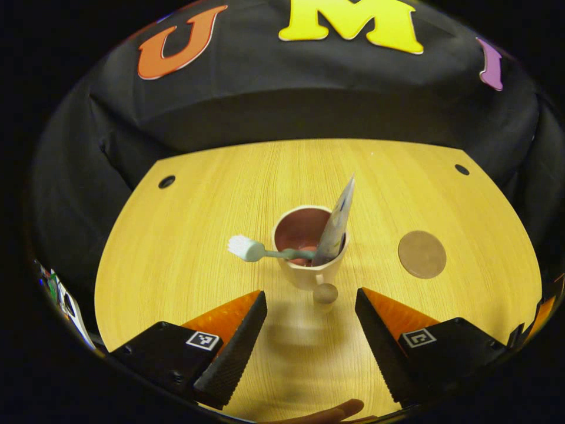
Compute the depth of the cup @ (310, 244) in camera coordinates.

0.231m

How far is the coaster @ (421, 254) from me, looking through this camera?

0.213m

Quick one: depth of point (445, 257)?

0.199m

